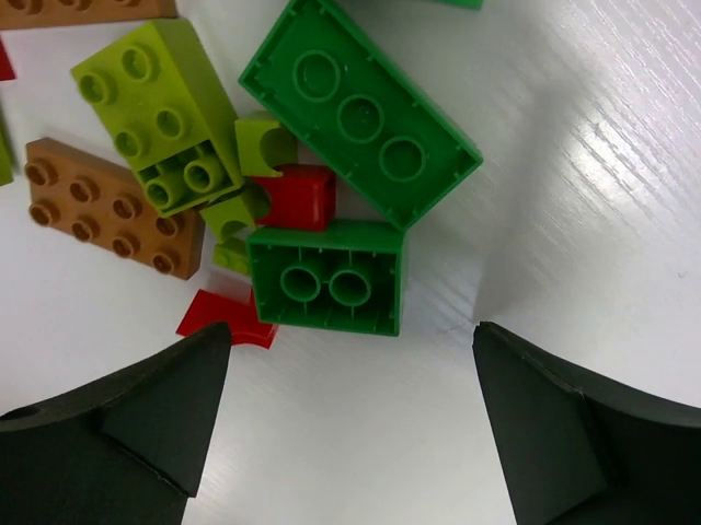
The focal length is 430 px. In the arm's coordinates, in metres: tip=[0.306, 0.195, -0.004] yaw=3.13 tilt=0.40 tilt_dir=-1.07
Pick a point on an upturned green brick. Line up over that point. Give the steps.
Upturned green brick: at (326, 287)
Where the gripper would land: (358, 306)
Error right in the image ≈ -0.007 m
Error up in the image ≈ 0.016 m
Image right, in the arm's axes = (cos(yaw), sin(yaw)) = (cos(3.13), sin(3.13)) = (-1.000, 0.012)
Image up, in the arm's axes = (-sin(yaw), cos(yaw)) = (-0.012, -1.000)
Move = error right * image right + error up * image up = -0.007 * (-1.000, 0.012) + 0.016 * (-0.012, -1.000) = (0.007, -0.016) m
Goal = tip + move = (0.306, 0.195) + (0.007, -0.016) = (0.313, 0.179) m
Distance to move = sqrt(0.007^2 + (-0.016)^2) = 0.017 m
Lined up already (within 0.02 m)? 0.017 < 0.02, so yes
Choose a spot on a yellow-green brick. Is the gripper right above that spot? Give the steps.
Yellow-green brick: at (164, 109)
Where the gripper would land: (358, 306)
Error right in the image ≈ -0.049 m
Error up in the image ≈ 0.071 m
Image right, in the arm's axes = (cos(yaw), sin(yaw)) = (cos(3.13), sin(3.13)) = (-1.000, 0.012)
Image up, in the arm's axes = (-sin(yaw), cos(yaw)) = (-0.012, -1.000)
Move = error right * image right + error up * image up = -0.049 * (-1.000, 0.012) + 0.071 * (-0.012, -1.000) = (0.048, -0.072) m
Goal = tip + move = (0.306, 0.195) + (0.048, -0.072) = (0.354, 0.123) m
Distance to move = sqrt(0.048^2 + (-0.072)^2) = 0.087 m
Lined up (within 0.02 m)? 0.087 >= 0.02, so no
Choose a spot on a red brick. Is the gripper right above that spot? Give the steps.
Red brick: at (296, 197)
Where the gripper would land: (358, 306)
Error right in the image ≈ -0.016 m
Error up in the image ≈ 0.047 m
Image right, in the arm's axes = (cos(yaw), sin(yaw)) = (cos(3.13), sin(3.13)) = (-1.000, 0.012)
Image up, in the arm's axes = (-sin(yaw), cos(yaw)) = (-0.012, -1.000)
Move = error right * image right + error up * image up = -0.016 * (-1.000, 0.012) + 0.047 * (-0.012, -1.000) = (0.015, -0.047) m
Goal = tip + move = (0.306, 0.195) + (0.015, -0.047) = (0.321, 0.148) m
Distance to move = sqrt(0.015^2 + (-0.047)^2) = 0.049 m
Lined up (within 0.02 m)? 0.049 >= 0.02, so no
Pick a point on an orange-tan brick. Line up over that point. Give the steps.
Orange-tan brick: at (115, 208)
Where the gripper would land: (358, 306)
Error right in the image ≈ -0.082 m
Error up in the image ≈ 0.037 m
Image right, in the arm's axes = (cos(yaw), sin(yaw)) = (cos(3.13), sin(3.13)) = (-1.000, 0.012)
Image up, in the arm's axes = (-sin(yaw), cos(yaw)) = (-0.012, -1.000)
Move = error right * image right + error up * image up = -0.082 * (-1.000, 0.012) + 0.037 * (-0.012, -1.000) = (0.082, -0.038) m
Goal = tip + move = (0.306, 0.195) + (0.082, -0.038) = (0.388, 0.157) m
Distance to move = sqrt(0.082^2 + (-0.038)^2) = 0.090 m
Lined up already (within 0.02 m)? 0.090 >= 0.02, so no
